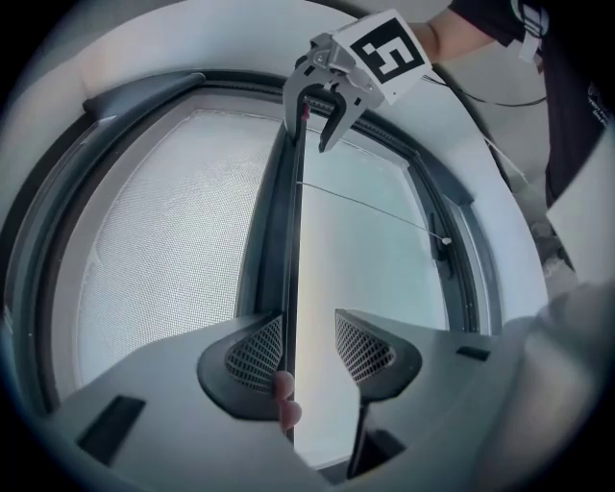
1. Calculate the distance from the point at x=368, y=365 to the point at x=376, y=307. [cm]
About 17.5 cm
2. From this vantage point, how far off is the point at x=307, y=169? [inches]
About 11.6 in
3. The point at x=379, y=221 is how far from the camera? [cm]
About 30.3 cm
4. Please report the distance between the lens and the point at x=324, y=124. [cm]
About 36.5 cm
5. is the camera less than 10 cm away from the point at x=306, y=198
No
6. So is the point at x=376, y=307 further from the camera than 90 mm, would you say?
Yes
